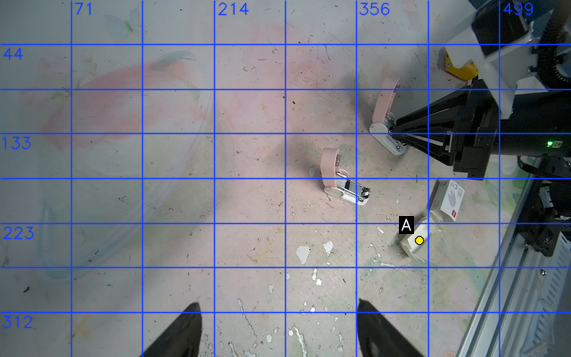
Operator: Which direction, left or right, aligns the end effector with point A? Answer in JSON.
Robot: {"answer": "right"}
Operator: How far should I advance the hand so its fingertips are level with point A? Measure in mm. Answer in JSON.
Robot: {"answer_mm": 164}
